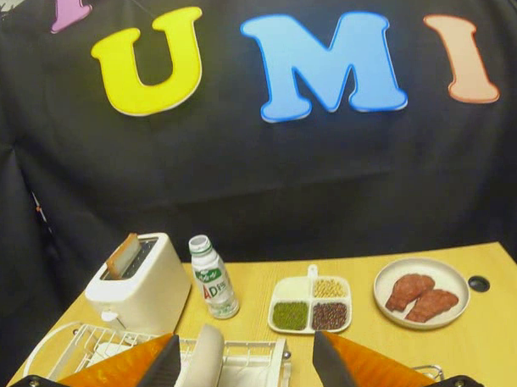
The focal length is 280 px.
1. If we cropped this photo down to only its left half, would the white toaster still be in it?
yes
2. Assuming x increases rightward, does the white toaster have a larger x-coordinate than the image's centre pixel?
no
